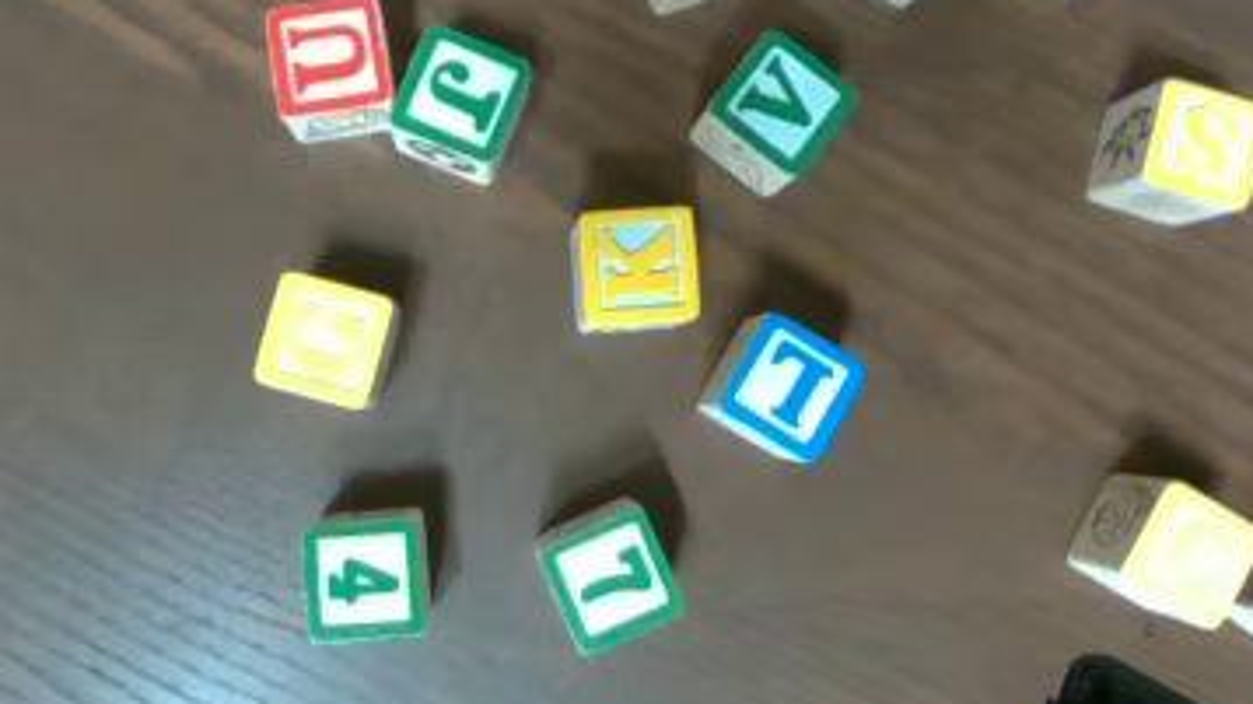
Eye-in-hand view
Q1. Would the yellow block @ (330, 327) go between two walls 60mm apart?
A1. Yes

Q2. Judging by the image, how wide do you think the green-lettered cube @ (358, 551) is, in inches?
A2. 1.2in

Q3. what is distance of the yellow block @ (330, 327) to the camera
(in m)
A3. 0.295m

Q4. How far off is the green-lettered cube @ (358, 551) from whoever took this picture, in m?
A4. 0.292m

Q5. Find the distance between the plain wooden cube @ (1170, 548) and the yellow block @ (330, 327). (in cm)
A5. 22.7cm

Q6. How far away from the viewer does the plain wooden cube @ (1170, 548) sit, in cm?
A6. 29.6cm

